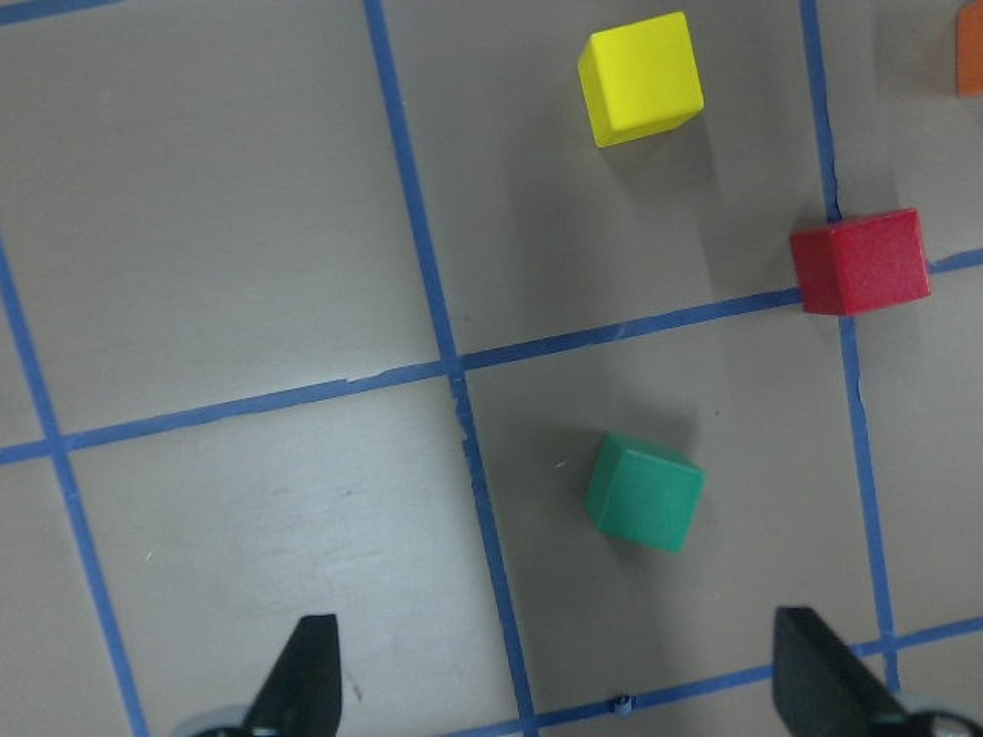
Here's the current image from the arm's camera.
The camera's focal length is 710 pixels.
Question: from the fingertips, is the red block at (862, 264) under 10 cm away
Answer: no

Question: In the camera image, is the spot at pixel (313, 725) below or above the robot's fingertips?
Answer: below

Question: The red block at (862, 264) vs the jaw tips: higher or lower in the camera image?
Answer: higher

